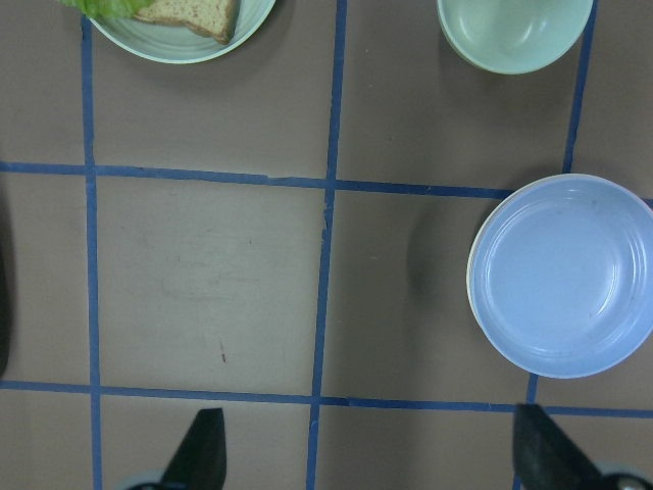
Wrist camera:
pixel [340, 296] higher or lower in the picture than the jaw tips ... higher
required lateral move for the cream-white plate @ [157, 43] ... left
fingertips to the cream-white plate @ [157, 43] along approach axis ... 12.4 in
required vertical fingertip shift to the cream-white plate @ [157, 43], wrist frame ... 8.6 in up
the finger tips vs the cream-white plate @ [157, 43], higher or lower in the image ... lower
